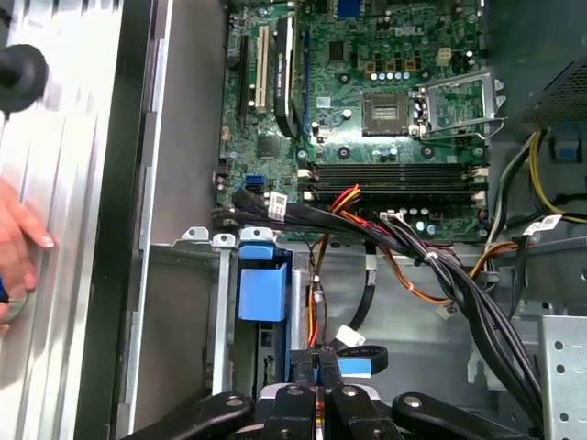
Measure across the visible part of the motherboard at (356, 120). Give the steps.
Actual size: about 23.5 cm
Endpoints: (223, 120), (484, 120)
Size in pixels = 484 - 223 = 261 px
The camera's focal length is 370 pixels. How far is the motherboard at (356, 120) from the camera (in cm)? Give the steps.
Distance from the camera = focal length * actual size / size in pixels = 370 * 23.5 / 261 = 33.3 cm
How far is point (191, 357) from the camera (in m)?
0.295
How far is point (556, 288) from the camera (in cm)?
20.9
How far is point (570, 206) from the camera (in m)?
0.307
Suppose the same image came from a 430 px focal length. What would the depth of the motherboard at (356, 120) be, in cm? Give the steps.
Distance from the camera = focal length * actual size / size in pixels = 430 * 23.5 / 261 = 38.7 cm
